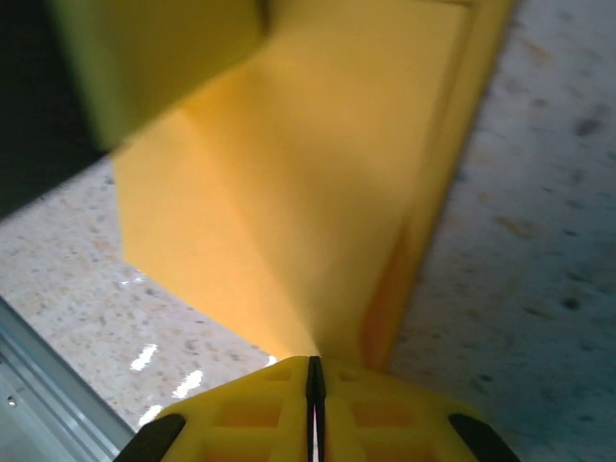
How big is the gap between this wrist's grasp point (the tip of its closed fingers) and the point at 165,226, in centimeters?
6.1

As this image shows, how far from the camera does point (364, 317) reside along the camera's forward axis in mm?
82

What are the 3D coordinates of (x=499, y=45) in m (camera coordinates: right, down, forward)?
(0.027, -0.027, 0.053)

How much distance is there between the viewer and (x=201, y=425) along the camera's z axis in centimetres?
5.9

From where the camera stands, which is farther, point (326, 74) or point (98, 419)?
point (98, 419)

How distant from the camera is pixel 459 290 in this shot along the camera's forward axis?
0.225ft

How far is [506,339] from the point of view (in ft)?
0.22

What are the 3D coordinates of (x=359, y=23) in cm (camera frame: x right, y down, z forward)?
(0.8, -3.4, 6.1)

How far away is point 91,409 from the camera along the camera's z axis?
0.22 meters

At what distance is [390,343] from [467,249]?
2.8 cm

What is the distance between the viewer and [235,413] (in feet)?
0.23

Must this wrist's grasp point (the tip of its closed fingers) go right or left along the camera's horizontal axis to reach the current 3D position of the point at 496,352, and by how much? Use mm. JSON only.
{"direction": "right", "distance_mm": 33}

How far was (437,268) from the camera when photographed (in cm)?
7.0

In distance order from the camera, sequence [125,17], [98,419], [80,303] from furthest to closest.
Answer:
[98,419], [80,303], [125,17]

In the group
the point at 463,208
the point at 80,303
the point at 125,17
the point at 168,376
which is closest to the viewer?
the point at 125,17

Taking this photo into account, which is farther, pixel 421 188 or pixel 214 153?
pixel 214 153

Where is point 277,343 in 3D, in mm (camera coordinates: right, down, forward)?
(-9, 29, 102)

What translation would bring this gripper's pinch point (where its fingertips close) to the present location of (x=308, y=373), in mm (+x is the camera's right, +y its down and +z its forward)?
(-2, -6, -15)

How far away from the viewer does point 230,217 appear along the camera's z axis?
95 mm

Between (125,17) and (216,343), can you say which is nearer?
(125,17)

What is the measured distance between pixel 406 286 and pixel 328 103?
0.125 ft

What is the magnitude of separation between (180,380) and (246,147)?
100mm

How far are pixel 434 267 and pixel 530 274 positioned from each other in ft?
0.05

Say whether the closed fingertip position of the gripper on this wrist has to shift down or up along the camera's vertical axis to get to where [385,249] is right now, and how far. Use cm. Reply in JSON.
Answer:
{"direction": "up", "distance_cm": 3.2}

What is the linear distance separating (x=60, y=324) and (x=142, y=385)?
0.223ft

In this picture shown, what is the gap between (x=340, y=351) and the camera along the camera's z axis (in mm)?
90
